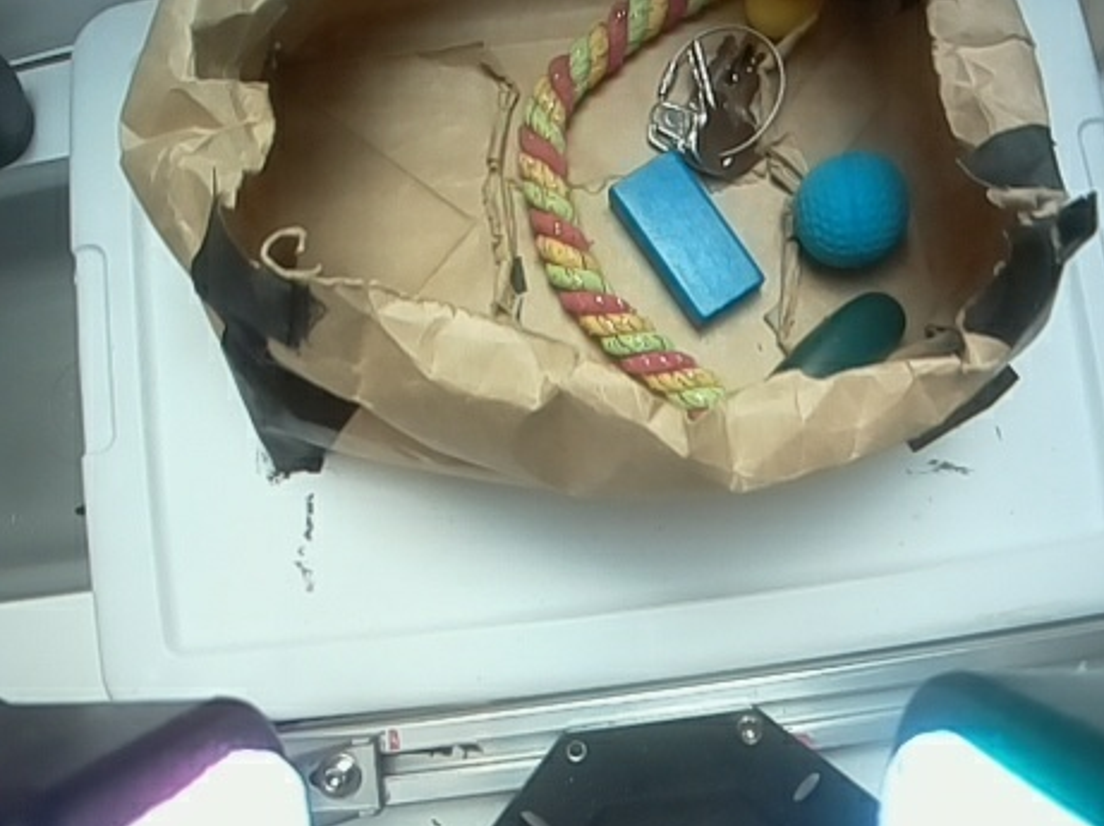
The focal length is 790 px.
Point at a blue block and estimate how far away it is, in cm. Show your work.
Position in the image: (686, 238)
Edges: (649, 262), (720, 214)
Size in the image = √((720 - 649)² + (262 - 214)²) = 86 px
Real size ≈ 3.2 cm
Distance from the camera = focal length · real size / size in the image = 790 · 3.2 / 86 = 29.4 cm
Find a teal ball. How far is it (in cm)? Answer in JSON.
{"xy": [848, 209], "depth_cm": 27.5}
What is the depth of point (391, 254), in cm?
31.0
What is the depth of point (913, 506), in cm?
30.1
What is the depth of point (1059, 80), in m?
0.314
